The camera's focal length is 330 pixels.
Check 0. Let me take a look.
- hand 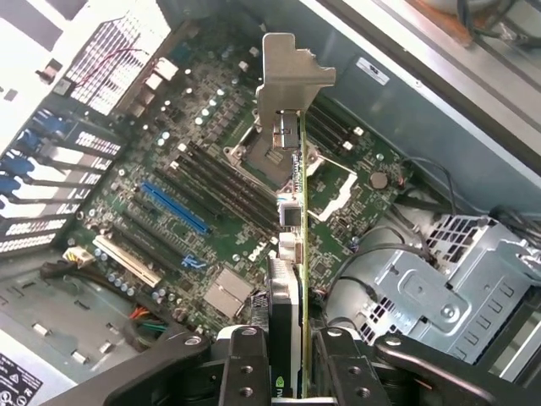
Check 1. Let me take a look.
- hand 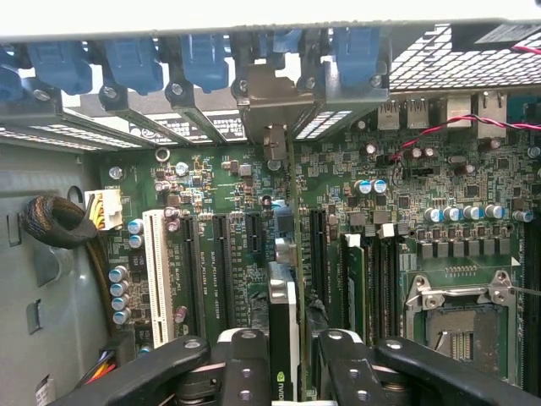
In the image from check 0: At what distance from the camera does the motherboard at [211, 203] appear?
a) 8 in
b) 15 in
b) 15 in
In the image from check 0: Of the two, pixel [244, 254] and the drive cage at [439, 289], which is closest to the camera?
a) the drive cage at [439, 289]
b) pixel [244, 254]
a) the drive cage at [439, 289]
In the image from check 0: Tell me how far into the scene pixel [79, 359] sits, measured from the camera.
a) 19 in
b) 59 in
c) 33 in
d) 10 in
d) 10 in
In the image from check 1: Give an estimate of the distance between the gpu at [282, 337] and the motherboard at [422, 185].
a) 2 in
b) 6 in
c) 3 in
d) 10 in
b) 6 in
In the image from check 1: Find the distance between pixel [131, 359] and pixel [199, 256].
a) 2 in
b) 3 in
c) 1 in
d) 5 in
b) 3 in
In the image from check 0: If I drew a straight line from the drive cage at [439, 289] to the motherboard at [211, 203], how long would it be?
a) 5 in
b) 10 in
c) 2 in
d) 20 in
b) 10 in
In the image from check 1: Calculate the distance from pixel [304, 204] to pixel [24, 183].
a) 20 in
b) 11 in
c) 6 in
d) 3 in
c) 6 in
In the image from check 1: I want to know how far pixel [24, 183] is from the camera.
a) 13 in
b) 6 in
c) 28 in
b) 6 in
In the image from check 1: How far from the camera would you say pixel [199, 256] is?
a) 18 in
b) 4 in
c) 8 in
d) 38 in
c) 8 in
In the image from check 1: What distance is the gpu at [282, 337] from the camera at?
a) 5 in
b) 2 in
a) 5 in
